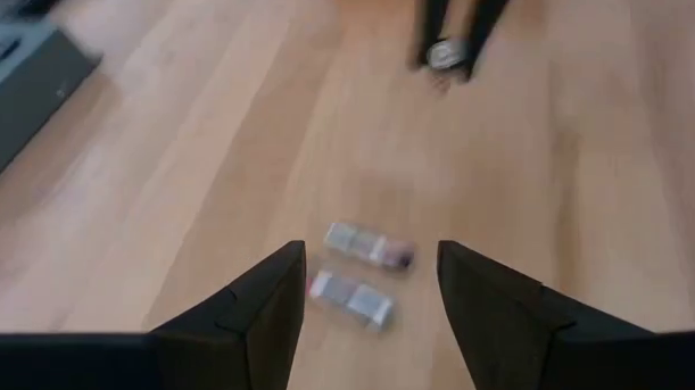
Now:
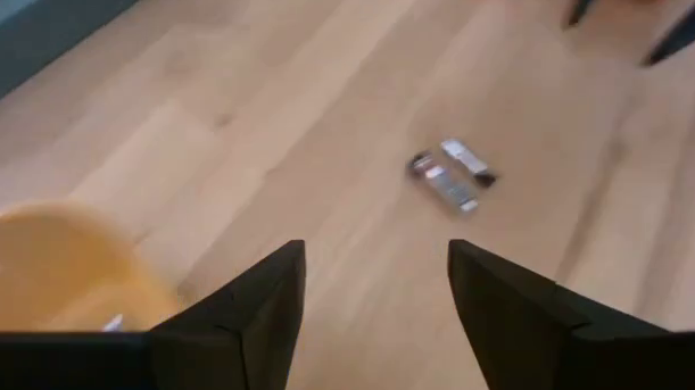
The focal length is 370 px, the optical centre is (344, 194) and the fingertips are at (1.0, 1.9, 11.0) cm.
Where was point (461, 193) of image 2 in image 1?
[367, 300]
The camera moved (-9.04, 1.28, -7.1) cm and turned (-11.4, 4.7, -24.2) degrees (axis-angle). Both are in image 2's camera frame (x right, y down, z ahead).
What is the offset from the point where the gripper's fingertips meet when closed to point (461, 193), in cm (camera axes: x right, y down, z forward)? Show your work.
Same point in image 1: (367, 300)
Lens distortion: small
Corrected for the turn = (367, 300) rotated by (11.4, -4.7, 24.2) degrees = (308, 220)
Parallax in x = 308 - 461 = -153 px
Pixels from centre = 308 - 344 = -36 px
Depth = (focal length * move right - pixels from centre * move ahead) / parallax = (370 * (-9.04) - (-36) * (-7.1)) / (-153) = (-3344.8 - 255.6) / (-153) = -3600.4 / (-153) = 23.5 cm
Right of the camera = (x - centre x) * depth / focal length = (461 - 344) * 23.5 / 370 = 7.4 cm
Down from the camera = (y - centre y) * depth / focal length = (193 - 194) * 23.5 / 370 = -0.1 cm
From the fingertips = (right, down, depth) - fingertips = (7.4, -0.1, 23.5) - (1.0, 1.9, 11.0) = (6.4, -2.0, 12.5) cm
Between the fingers? no
